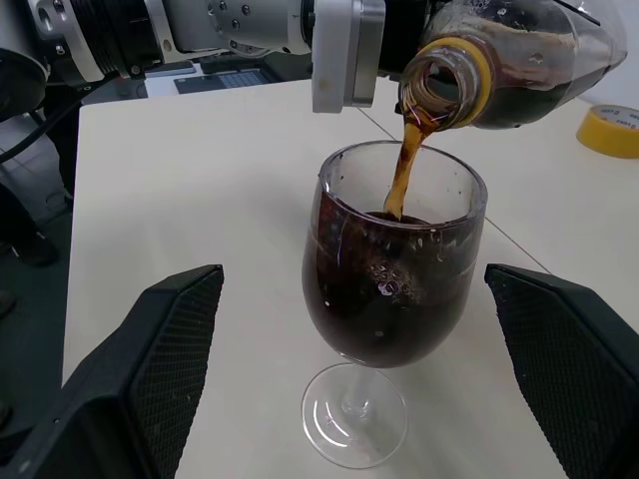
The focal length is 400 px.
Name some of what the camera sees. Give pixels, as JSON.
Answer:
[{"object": "drink", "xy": [403, 174]}]

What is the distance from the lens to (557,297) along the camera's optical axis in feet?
0.247

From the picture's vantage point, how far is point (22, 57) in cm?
20.6

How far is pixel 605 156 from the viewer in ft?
1.710

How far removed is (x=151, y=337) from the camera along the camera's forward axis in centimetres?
6.4

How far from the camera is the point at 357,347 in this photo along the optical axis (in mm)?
153

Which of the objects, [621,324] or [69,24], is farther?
[69,24]

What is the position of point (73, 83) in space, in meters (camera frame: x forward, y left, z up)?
(0.235, 0.147, 0.095)

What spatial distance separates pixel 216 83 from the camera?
893 mm

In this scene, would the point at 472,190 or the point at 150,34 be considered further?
the point at 150,34

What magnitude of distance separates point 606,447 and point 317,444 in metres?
0.195

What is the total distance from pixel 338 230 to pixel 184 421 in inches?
3.20

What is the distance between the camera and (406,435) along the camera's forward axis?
235 mm

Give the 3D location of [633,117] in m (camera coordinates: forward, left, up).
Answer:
(0.529, -0.438, 0.167)

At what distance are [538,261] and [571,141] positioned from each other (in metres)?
0.294

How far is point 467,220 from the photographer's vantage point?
13.2cm

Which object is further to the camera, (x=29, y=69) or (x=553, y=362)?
(x=29, y=69)

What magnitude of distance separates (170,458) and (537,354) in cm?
7.4
